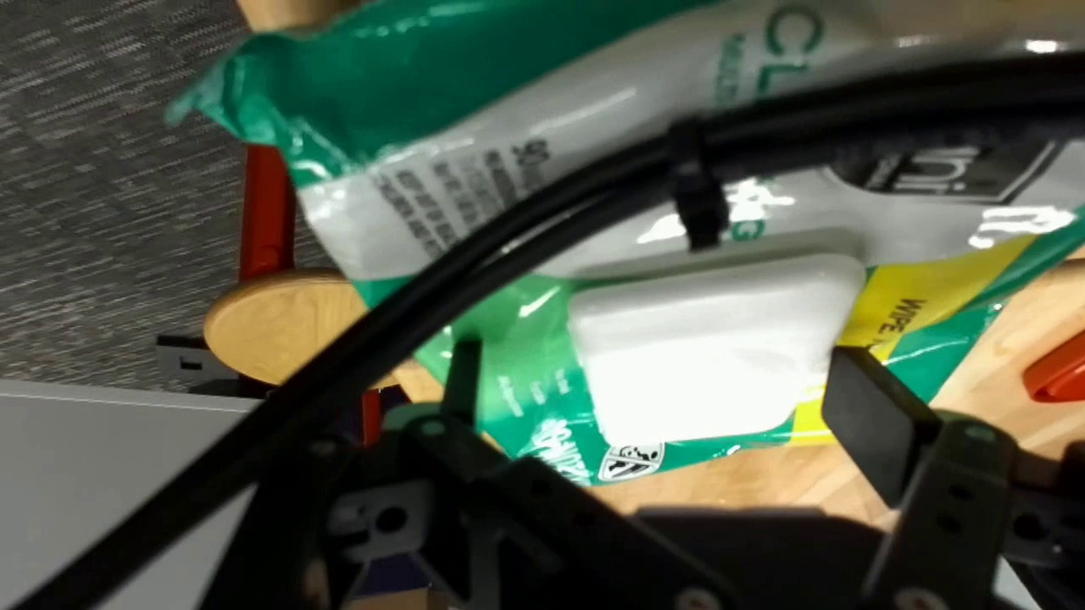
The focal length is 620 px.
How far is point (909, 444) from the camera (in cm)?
12.6
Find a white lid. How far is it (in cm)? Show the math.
Location: (713, 347)
Endpoints: (584, 374), (839, 335)
Size in the image = sqrt((839 - 584)^2 + (374 - 335)^2) = 258 px
Real size ≈ 5.9 cm
Depth = focal length * real size / size in the image = 620 * 5.9 / 258 = 14.2 cm
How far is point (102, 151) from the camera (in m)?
1.286
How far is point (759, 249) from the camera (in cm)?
12.0
